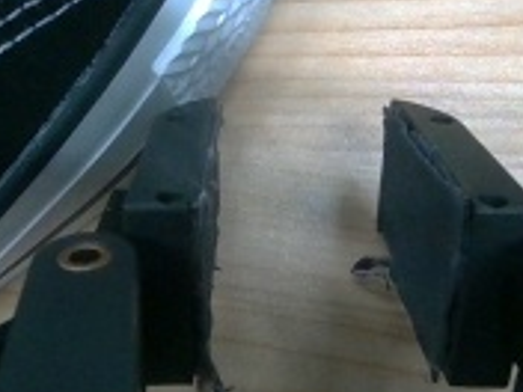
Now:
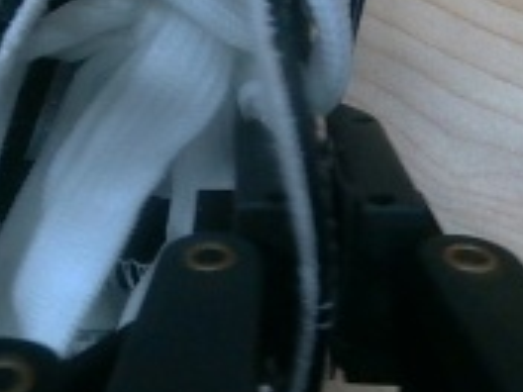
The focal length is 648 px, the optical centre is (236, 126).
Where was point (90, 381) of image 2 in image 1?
on the gripper
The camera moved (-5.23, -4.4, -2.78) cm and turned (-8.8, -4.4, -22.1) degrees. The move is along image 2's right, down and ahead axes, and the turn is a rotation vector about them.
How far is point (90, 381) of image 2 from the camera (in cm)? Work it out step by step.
Same point in image 1: it moves with the camera, so can't triangulate
Depth: about 6.1 cm
